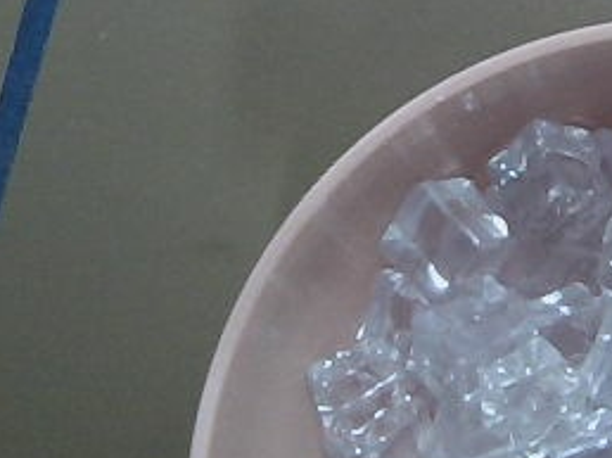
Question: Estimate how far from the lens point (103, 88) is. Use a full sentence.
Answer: Along the camera's viewing axis, point (103, 88) is 33.2 cm out.

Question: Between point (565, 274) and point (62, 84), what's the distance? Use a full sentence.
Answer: The real-world distance between point (565, 274) and point (62, 84) is approximately 16.2 cm.

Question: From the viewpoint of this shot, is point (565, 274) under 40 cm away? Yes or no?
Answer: yes

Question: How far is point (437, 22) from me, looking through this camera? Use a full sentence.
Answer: As far as I can tell, point (437, 22) is 31.2 cm from the camera.

